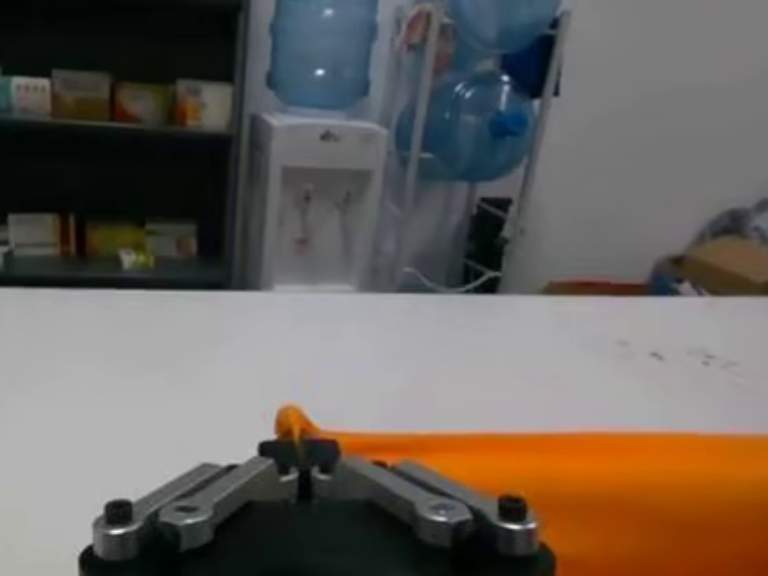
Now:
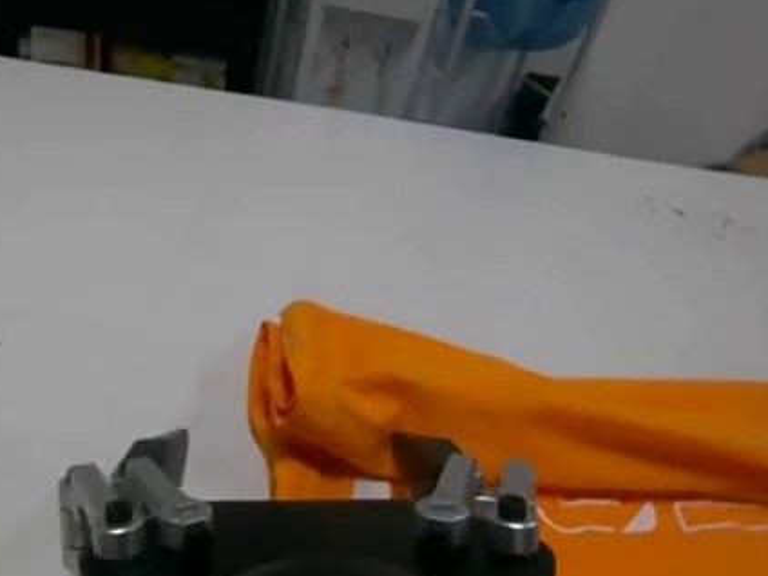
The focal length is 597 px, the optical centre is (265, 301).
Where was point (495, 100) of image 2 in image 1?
[455, 224]
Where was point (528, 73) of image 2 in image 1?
[481, 198]
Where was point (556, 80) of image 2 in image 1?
[509, 202]
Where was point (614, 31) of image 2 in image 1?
[552, 151]
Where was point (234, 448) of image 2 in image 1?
out of view
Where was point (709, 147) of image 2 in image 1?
[662, 242]
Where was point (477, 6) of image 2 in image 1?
[423, 148]
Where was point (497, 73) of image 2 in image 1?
[452, 200]
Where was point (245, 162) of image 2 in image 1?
[220, 374]
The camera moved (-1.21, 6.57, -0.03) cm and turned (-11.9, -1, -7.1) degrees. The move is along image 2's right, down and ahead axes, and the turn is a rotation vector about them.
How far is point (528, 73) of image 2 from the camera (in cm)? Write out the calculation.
Same point in image 1: (481, 198)
Lens distortion: small
Without the rotation = (481, 198) rotated by (11.9, 1, 7.1) degrees = (525, 94)
Parallax in y = 94 − 73 = 21 px
Pixels from centre = 94 − 301 = -207 px
Depth = (focal length × move down − pixels from centre × move ahead) ÷ parallax = (597 × 6.57 − (-207) × (-0.03)) ÷ 21 = (3922.29 − 6.21) ÷ 21 = 3916.08 ÷ 21 = 186.5 cm
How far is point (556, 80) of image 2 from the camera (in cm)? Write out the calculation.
Same point in image 1: (509, 202)
Lens distortion: small
Without the rotation = (509, 202) rotated by (11.9, 1, 7.1) degrees = (554, 102)
Parallax in y = 102 − 80 = 22 px
Pixels from centre = 102 − 301 = -199 px
Depth = (focal length × move down − pixels from centre × move ahead) ÷ parallax = (597 × 6.57 − (-199) × (-0.03)) ÷ 22 = (3922.29 − 5.97) ÷ 22 = 3916.32 ÷ 22 = 178.0 cm
